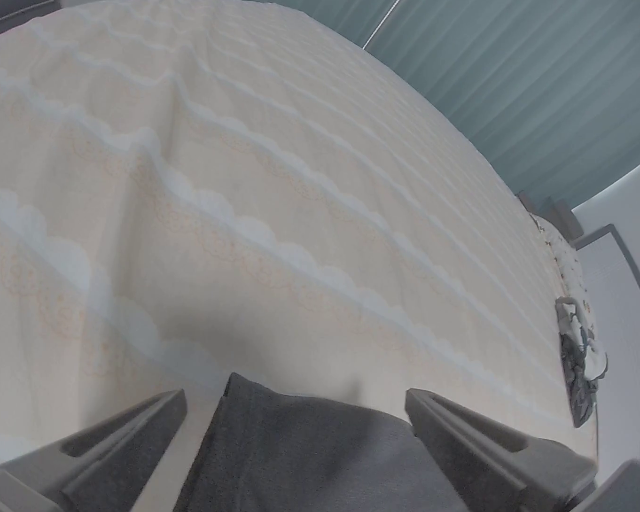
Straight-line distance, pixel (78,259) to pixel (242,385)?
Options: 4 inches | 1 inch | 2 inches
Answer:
4 inches
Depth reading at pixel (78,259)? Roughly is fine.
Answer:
3 inches
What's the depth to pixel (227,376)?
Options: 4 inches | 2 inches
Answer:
4 inches
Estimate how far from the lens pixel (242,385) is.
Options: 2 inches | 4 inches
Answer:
4 inches
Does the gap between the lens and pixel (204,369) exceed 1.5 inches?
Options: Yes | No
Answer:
Yes
